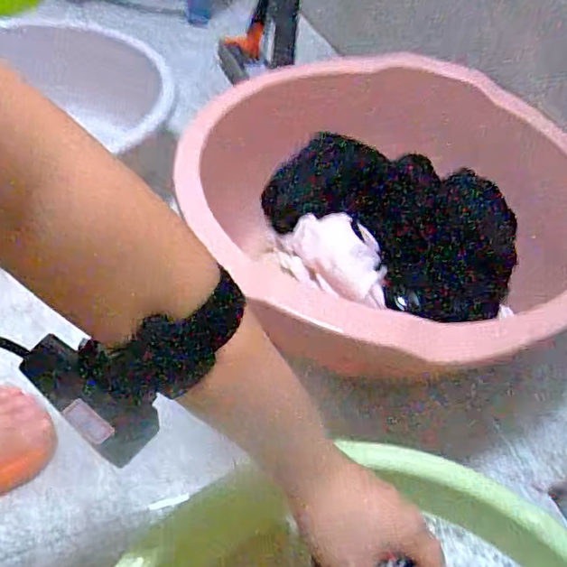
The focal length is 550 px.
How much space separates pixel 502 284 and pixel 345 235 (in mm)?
222

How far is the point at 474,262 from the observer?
25.54 inches

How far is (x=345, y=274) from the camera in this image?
52.1 centimetres

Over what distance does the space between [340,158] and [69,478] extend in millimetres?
472

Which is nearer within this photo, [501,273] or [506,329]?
[506,329]

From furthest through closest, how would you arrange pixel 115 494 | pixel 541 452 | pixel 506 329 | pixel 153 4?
pixel 153 4 > pixel 541 452 > pixel 115 494 > pixel 506 329

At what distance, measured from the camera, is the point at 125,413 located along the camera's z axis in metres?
0.26

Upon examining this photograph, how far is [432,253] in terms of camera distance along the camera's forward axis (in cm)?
66.9

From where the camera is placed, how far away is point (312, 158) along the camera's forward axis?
2.324 feet

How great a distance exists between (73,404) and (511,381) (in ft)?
1.48

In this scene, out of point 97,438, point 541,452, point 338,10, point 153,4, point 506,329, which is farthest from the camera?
point 153,4

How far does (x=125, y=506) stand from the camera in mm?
472

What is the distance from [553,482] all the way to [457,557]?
0.19m

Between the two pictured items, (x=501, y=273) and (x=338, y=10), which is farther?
(x=338, y=10)

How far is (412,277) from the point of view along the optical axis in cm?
67.7

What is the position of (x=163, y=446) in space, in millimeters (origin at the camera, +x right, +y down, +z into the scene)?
(-111, 151, 507)

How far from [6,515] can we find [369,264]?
0.39 metres

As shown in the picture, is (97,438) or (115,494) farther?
(115,494)

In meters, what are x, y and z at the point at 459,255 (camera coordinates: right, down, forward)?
(0.211, -0.034, 0.658)

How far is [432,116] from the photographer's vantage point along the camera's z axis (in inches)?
27.28

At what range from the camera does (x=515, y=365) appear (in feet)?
1.84

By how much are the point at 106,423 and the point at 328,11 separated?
2.996 ft

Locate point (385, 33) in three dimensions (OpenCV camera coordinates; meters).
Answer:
(0.184, -0.451, 0.989)
